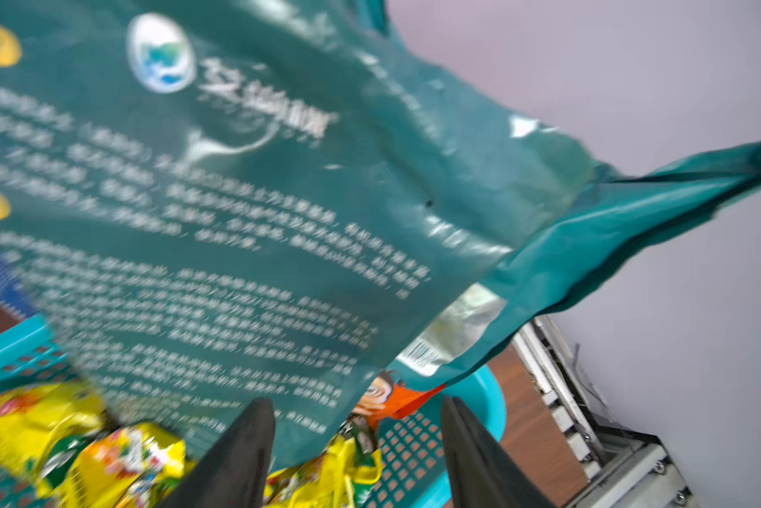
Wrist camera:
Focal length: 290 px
**How far apart are the jaw tips and the blue basket @ (x=20, y=358), in inches?**
10.8

